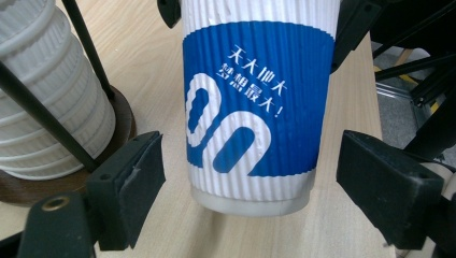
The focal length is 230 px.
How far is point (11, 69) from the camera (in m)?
0.09
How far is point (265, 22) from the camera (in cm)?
7.3
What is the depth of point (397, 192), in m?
0.07
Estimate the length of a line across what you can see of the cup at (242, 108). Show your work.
Physical size ~ 5.3 cm
Opposite edges: (185, 108), (324, 108)
Size in pixels = 324 - 185 = 139 px
